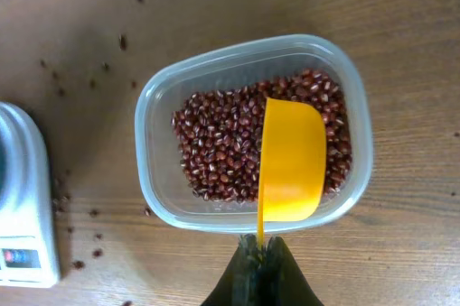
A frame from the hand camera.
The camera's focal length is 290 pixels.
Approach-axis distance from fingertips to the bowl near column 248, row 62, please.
13.1 cm forward.

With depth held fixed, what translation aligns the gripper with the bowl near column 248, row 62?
1.3 cm left and 3.8 cm up should do it.

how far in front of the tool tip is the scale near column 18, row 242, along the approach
That'd be 18.6 cm.

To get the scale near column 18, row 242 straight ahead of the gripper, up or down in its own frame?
To aim directly at the scale near column 18, row 242, the end effector must shift, in its own frame, down.

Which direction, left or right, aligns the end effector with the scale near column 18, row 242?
The scale near column 18, row 242? left.

